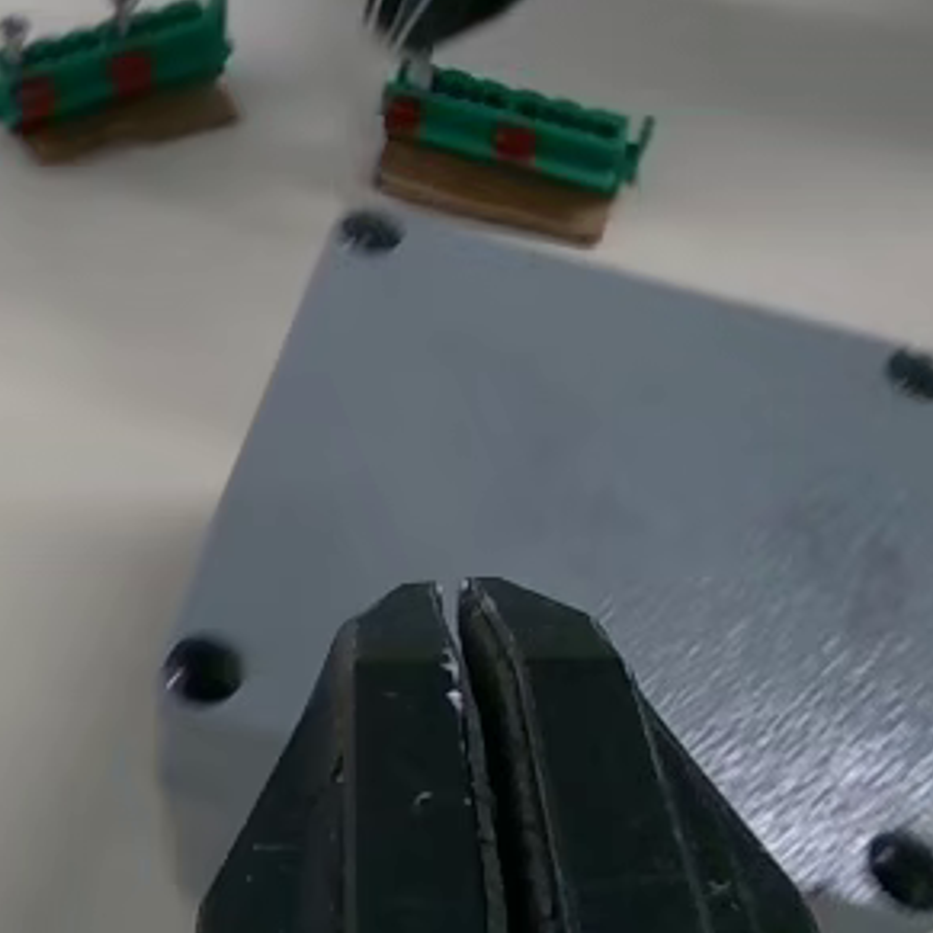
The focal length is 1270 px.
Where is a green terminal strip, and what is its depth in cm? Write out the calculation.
Pixel: (469, 117)
Opposite edges: (383, 94), (640, 161)
Apparent span = √((640 − 383)² + (161 − 94)²) = 266 px
True span ≈ 5.1 cm
Depth = focal length × true span ÷ apparent span = 1270 × 5.1 ÷ 266 = 24.3 cm
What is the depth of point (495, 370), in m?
0.142
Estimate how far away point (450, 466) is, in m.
0.134
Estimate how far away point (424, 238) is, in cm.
15.8
